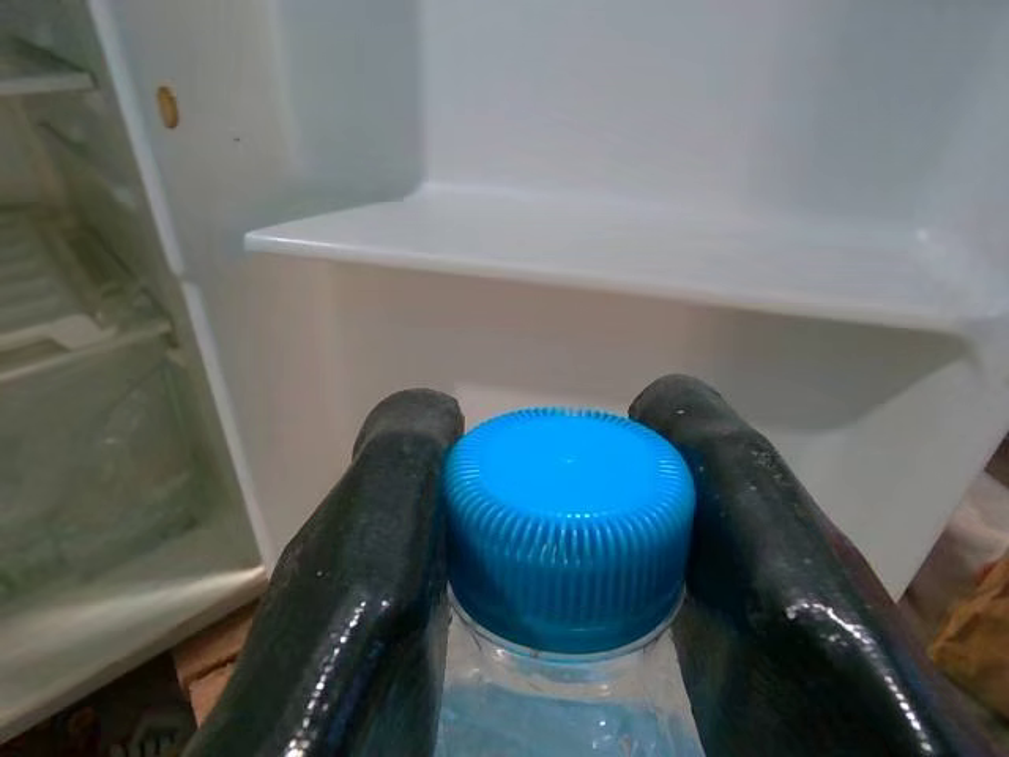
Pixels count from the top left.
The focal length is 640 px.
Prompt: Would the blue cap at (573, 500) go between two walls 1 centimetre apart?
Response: No

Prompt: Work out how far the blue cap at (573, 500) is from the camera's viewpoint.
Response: 6.9 centimetres

